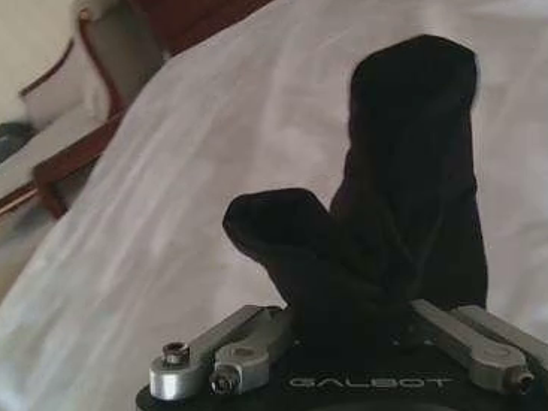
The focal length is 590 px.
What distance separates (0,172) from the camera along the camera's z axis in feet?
11.432

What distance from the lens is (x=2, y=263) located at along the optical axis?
345.4 cm

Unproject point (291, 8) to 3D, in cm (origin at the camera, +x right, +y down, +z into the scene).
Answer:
(4.0, -43.6, 126.3)

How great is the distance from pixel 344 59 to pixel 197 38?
2371 mm

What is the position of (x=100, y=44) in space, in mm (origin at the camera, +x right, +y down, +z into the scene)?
(-858, -806, 2923)

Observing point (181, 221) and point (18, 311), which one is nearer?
point (181, 221)

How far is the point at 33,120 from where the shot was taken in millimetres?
3849

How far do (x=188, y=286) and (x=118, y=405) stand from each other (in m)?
0.133

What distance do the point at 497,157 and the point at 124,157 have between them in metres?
0.844

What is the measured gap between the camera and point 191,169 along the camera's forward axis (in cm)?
84.3

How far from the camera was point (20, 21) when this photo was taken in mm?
3592

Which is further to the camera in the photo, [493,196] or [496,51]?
[496,51]

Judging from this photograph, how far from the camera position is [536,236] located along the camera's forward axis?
39.6cm

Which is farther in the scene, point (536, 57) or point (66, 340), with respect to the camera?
point (66, 340)

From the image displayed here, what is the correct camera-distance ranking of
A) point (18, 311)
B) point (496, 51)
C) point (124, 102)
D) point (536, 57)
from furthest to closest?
point (124, 102)
point (18, 311)
point (496, 51)
point (536, 57)

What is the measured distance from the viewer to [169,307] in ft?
1.990

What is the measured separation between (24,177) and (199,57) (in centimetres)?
224.9

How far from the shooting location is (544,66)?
514mm

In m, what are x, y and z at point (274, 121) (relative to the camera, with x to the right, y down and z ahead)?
(0.001, -0.120, 0.833)

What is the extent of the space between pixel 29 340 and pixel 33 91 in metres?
3.345

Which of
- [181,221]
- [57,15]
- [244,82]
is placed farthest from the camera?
[57,15]

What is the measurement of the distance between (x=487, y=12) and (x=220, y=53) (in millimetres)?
780

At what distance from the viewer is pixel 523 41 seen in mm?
563
